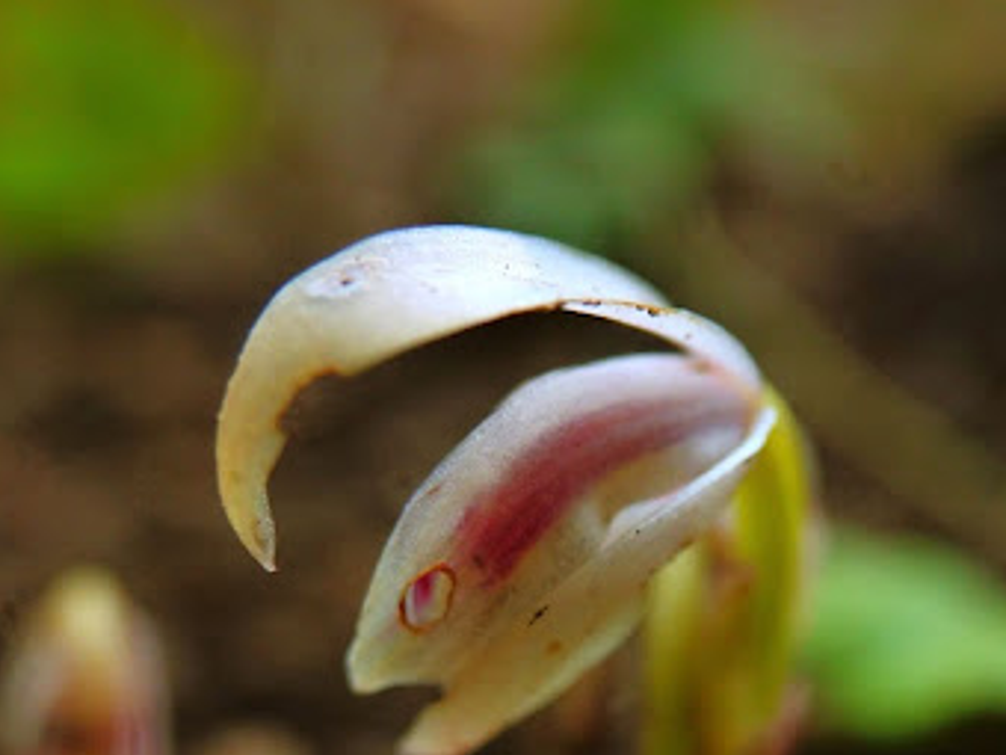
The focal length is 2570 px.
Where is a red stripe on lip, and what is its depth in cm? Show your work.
Position in the image: (581, 469)
Opposite edges: (457, 546), (720, 383)
Size in the image = √((720 − 457)² + (546 − 383)²) = 309 px
True size ≈ 1.0 cm
Distance = focal length × true size ÷ size in the image = 2570 × 1.0 ÷ 309 = 8.3 cm
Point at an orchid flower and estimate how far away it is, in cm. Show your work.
Position in the image: (513, 481)
Opposite edges: (371, 238), (613, 646)
Size in the image = √((613 − 371)² + (646 − 238)²) = 474 px
True size ≈ 1.6 cm
Distance = focal length × true size ÷ size in the image = 2570 × 1.6 ÷ 474 = 8.7 cm
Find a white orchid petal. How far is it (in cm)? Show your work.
Position in the image: (412, 315)
Opposite edges: (229, 392), (649, 285)
Size in the image = √((649 − 229)² + (392 − 285)²) = 433 px
True size ≈ 1.3 cm
Distance = focal length × true size ÷ size in the image = 2570 × 1.3 ÷ 433 = 7.7 cm
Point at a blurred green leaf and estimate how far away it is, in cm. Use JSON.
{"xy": [939, 641], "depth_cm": 13.0}
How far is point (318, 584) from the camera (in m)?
0.162
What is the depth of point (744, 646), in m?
0.092
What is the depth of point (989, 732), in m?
0.143
